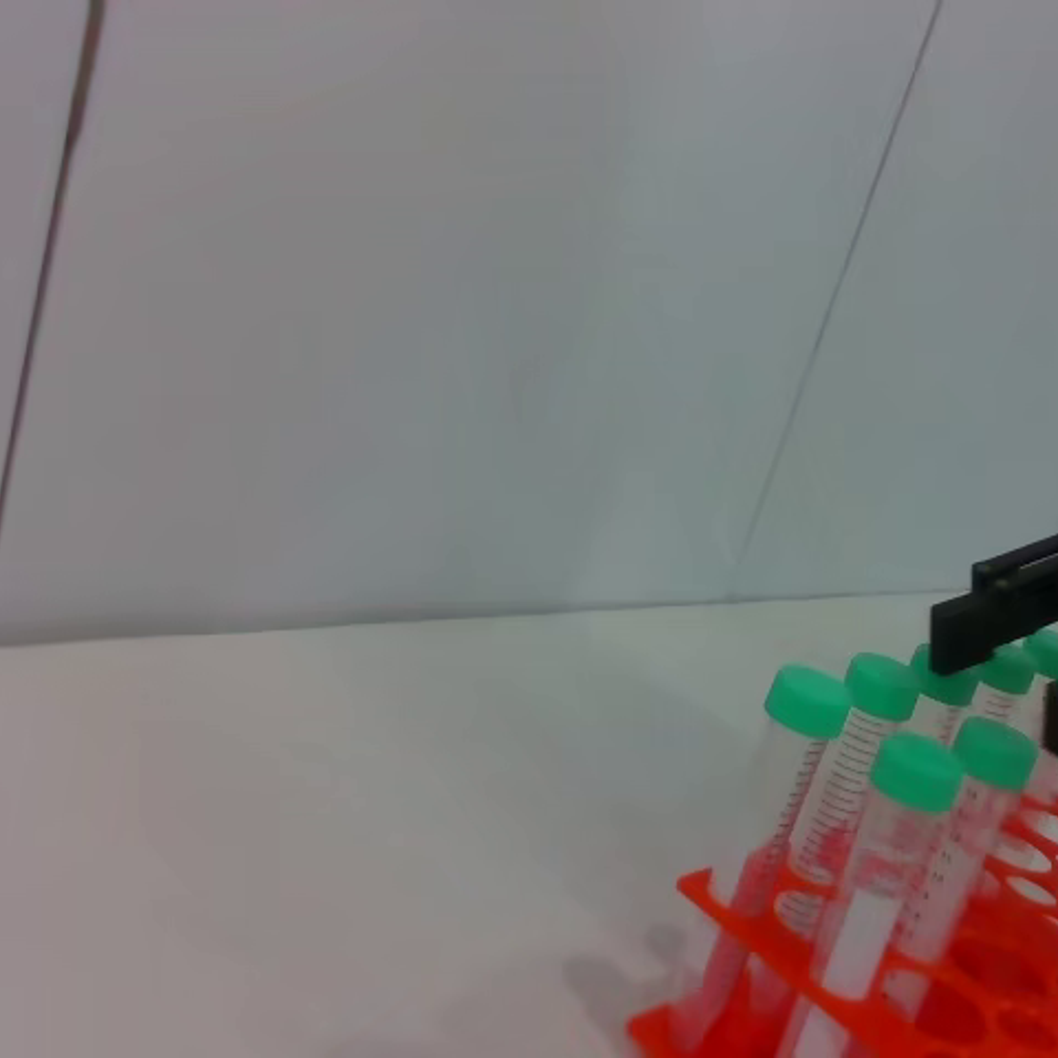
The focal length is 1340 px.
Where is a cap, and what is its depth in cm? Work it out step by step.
Pixel: (915, 772)
Edges: (877, 758), (959, 786)
Size in the image = sqrt((959 - 877)^2 + (786 - 758)^2) = 87 px
Actual size: about 2.0 cm
Distance = focal length * actual size / size in the image = 1340 * 2.0 / 87 = 30.8 cm
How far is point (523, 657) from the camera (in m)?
0.604
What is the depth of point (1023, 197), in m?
0.794
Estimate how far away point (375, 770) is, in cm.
47.5
